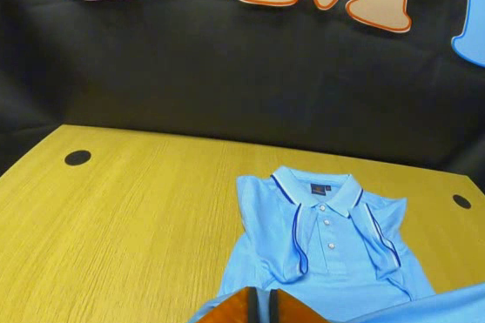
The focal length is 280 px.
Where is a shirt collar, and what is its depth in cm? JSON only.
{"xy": [290, 178], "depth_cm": 47.1}
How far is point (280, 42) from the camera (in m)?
0.43
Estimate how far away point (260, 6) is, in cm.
37.6
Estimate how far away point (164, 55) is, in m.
0.43
